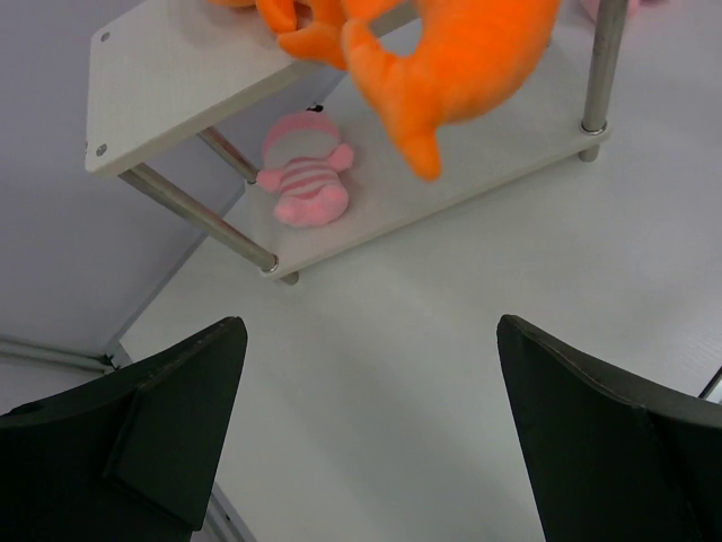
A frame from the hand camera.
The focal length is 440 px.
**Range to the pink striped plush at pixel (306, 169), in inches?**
~23.1 in.

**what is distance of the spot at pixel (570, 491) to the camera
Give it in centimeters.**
~9.4 cm.

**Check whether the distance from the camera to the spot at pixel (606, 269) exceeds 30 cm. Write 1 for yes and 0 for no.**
1

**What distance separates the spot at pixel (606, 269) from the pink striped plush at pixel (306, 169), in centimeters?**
~39.9 cm.

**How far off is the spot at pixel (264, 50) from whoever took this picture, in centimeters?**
~35.5 cm.

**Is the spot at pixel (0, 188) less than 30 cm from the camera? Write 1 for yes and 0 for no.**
0

